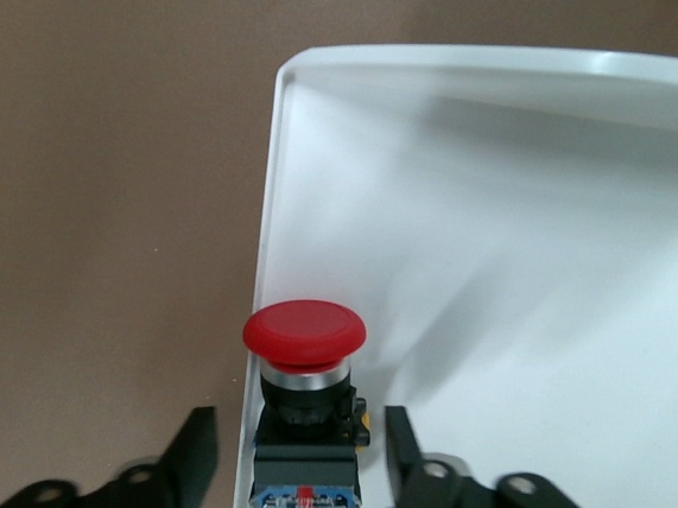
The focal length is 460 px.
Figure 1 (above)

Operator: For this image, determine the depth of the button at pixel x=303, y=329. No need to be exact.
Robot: 14 centimeters.
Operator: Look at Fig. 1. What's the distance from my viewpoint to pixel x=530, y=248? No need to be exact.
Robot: The camera is 19 centimeters from pixel x=530, y=248.
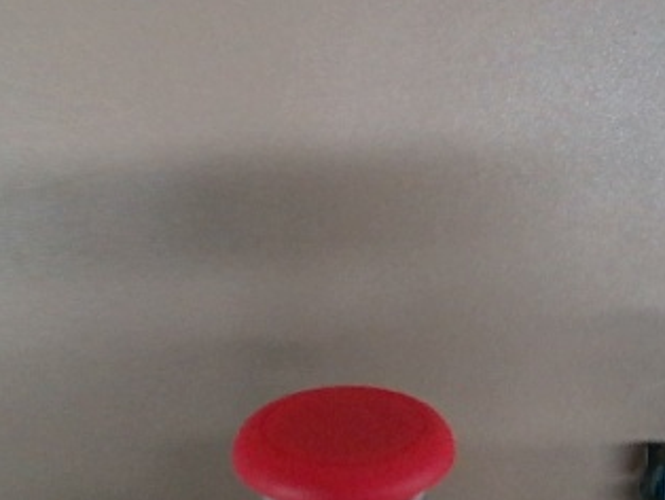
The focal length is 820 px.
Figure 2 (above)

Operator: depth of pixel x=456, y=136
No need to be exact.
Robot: That's 23 centimeters.
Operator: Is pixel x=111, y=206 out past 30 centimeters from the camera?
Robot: no
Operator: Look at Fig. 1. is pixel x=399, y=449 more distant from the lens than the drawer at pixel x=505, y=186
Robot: no
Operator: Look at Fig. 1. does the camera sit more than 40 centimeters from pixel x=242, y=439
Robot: no
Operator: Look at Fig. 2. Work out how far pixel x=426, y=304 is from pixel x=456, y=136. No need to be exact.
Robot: Somewhere around 5 centimeters.
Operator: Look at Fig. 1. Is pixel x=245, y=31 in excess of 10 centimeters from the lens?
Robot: yes
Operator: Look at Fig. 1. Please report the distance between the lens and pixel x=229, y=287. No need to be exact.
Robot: It's roughly 32 centimeters from the lens.
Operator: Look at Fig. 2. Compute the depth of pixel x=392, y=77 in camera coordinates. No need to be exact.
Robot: It's about 23 centimeters away.
